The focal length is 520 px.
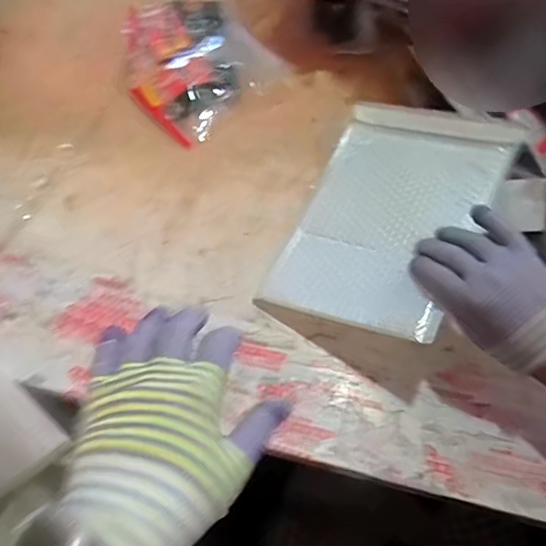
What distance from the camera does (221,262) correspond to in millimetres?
577

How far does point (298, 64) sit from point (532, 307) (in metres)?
0.51

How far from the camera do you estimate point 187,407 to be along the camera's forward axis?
27.5cm

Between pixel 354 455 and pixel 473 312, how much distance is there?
0.16 meters

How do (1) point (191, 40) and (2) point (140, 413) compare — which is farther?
(1) point (191, 40)

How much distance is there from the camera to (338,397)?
1.570 feet

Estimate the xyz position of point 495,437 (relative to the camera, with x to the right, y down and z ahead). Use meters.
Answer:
(0.201, 0.149, 0.450)

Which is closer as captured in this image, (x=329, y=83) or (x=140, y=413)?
(x=140, y=413)

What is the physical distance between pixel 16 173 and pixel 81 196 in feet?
0.33

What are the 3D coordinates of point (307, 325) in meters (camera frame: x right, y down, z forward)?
(0.035, 0.053, 0.518)

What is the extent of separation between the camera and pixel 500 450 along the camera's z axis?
442 mm

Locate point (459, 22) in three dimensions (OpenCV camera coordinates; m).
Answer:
(0.255, -0.339, 0.718)

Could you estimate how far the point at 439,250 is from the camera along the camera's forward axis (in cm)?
45.8

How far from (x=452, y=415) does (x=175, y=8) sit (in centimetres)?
66.4

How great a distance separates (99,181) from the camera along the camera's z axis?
627 mm

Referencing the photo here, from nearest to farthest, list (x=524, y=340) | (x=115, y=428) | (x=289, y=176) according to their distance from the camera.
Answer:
(x=115, y=428) < (x=524, y=340) < (x=289, y=176)

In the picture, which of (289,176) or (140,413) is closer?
(140,413)

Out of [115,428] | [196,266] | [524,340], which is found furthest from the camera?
[196,266]

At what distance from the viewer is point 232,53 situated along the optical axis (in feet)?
2.43

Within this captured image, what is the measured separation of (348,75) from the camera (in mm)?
725

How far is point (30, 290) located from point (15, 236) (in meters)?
0.08

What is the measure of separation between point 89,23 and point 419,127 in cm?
53.2

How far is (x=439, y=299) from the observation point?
44.2cm
